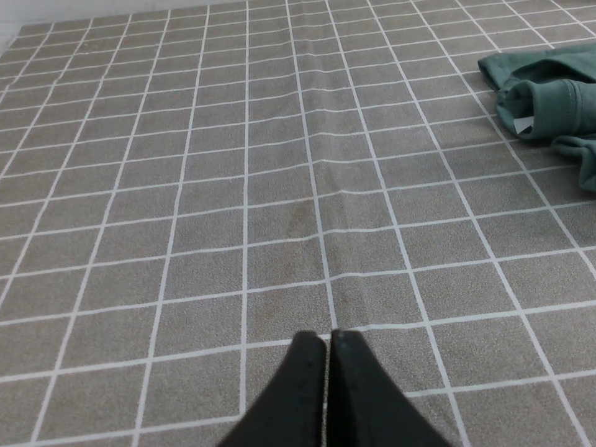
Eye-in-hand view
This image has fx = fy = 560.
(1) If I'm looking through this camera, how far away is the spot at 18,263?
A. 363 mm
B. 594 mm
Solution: A
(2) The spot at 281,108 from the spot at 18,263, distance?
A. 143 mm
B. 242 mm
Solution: B
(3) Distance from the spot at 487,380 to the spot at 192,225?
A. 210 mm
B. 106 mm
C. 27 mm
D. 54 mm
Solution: A
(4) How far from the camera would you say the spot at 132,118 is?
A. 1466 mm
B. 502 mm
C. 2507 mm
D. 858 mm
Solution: B
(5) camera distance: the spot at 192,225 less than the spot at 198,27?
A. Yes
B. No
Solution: A
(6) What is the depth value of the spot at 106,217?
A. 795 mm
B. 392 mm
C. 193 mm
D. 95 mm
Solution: B
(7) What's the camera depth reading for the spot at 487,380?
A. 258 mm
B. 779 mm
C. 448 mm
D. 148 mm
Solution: A
